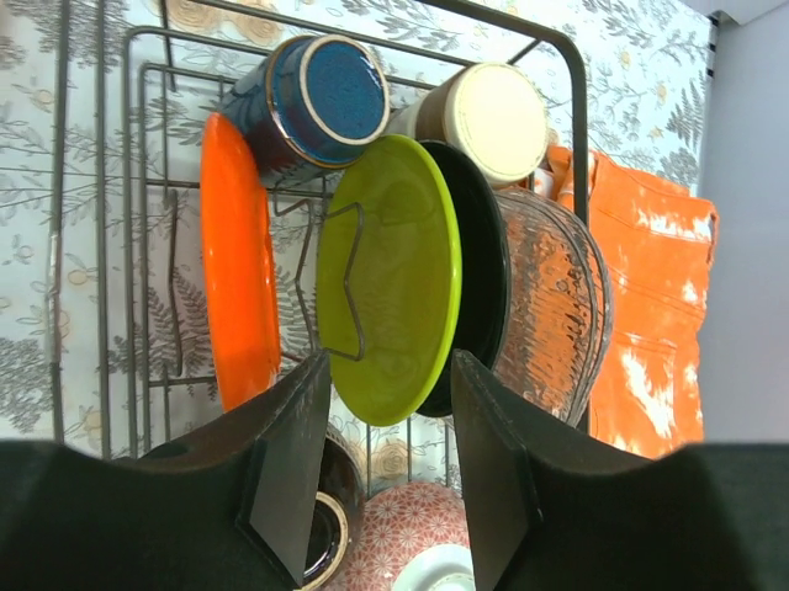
Looking at the gripper, you'd find the dark blue mug at pixel (308, 99) off to the left in this shot.
If the robot picked up the dark blue mug at pixel (308, 99), it would carry it to the beige cup at pixel (487, 117) by moving it to the right in the frame.
Compared with the dark grey plate at pixel (483, 283), the jaws are further to the left in the image.
